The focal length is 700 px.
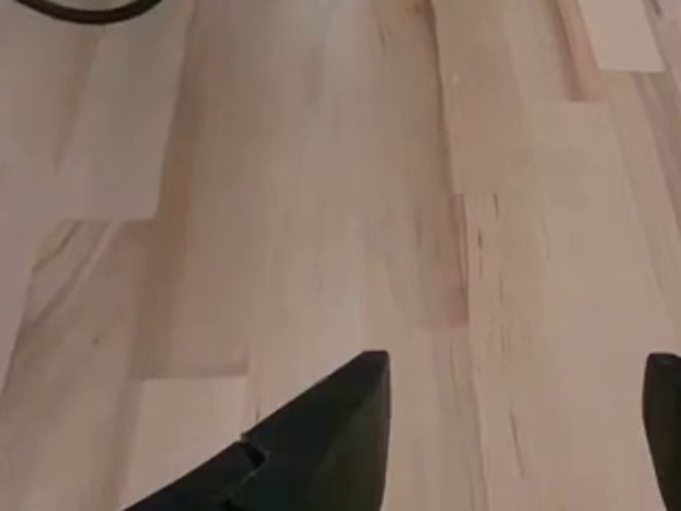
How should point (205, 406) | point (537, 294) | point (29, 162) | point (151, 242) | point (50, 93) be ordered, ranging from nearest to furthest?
point (205, 406) < point (537, 294) < point (151, 242) < point (29, 162) < point (50, 93)

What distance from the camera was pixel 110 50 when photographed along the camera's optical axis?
0.40 m

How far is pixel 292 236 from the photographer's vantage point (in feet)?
1.08

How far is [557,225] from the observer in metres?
0.33

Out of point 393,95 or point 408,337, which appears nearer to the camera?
point 408,337

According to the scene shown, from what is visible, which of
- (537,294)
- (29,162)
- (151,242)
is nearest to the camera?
(537,294)

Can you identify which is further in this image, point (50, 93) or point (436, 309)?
point (50, 93)

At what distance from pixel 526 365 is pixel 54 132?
25.4 centimetres

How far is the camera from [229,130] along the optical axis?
36.5cm

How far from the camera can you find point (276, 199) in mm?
341

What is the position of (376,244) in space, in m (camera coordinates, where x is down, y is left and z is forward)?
(-0.005, -0.018, 0.326)

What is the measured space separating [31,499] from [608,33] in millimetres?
379

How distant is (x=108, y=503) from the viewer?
0.880 ft

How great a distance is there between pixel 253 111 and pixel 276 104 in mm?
13

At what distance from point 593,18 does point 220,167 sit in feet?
0.81

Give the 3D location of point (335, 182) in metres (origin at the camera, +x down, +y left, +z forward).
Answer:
(-0.036, 0.001, 0.346)

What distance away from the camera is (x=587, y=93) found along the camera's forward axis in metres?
0.38

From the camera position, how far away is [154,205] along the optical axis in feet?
1.12

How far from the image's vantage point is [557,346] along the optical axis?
294mm

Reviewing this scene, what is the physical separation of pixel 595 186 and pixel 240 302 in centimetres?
18.4

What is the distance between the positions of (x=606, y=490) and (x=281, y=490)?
236 millimetres

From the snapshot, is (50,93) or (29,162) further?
(50,93)

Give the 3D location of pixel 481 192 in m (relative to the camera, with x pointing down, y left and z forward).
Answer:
(-0.031, -0.071, 0.341)
